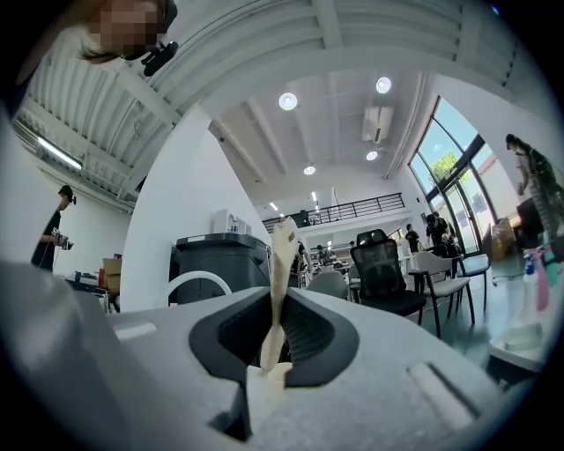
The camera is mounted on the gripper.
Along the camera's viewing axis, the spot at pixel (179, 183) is 79 cm out.
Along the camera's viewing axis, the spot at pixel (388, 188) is 503 cm out.
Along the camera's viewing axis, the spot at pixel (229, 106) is 106 cm out.
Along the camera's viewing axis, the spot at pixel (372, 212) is 517 cm out.
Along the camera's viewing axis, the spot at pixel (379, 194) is 516 cm out.
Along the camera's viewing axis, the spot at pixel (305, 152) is 551 cm out.
